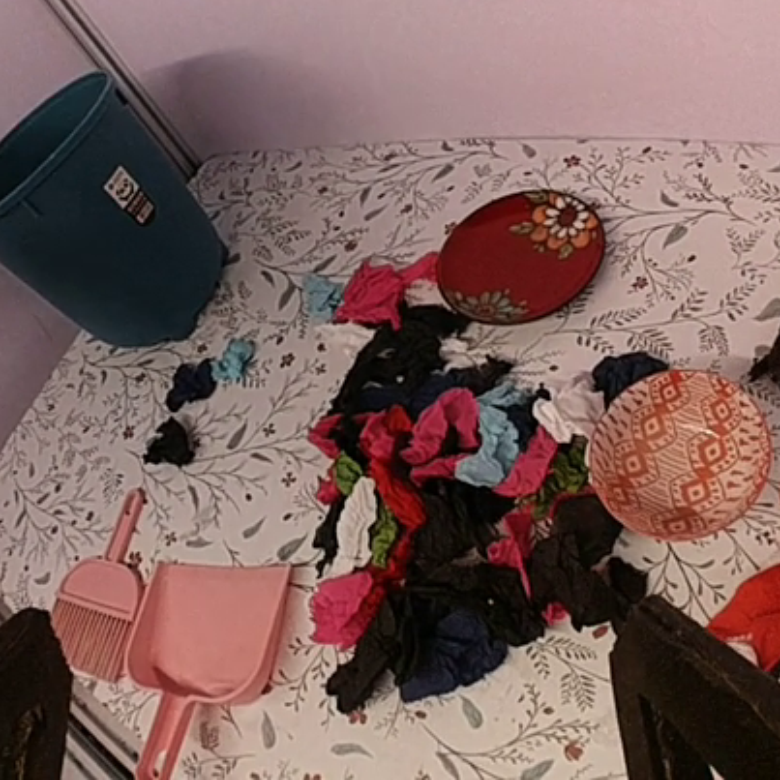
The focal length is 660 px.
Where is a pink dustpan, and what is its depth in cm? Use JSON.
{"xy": [206, 635], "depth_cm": 49.7}
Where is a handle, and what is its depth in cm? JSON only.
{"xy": [132, 504], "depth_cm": 63.2}
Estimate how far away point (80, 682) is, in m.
0.52
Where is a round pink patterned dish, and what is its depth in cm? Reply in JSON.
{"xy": [684, 440], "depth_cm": 40.3}
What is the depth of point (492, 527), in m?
0.44
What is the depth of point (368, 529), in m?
0.46
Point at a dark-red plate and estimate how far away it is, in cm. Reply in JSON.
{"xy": [525, 252], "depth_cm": 58.6}
